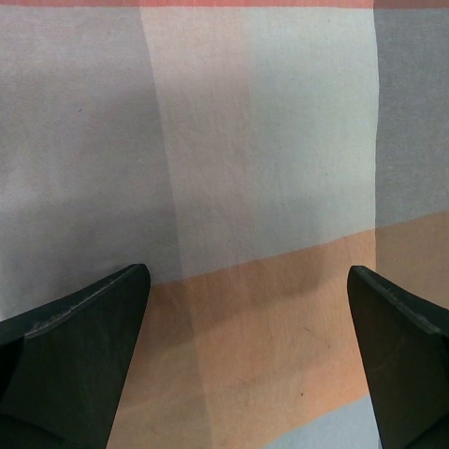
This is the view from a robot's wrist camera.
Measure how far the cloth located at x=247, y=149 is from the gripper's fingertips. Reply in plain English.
The Euclidean distance from the gripper fingertips to the cloth is 5.0cm.
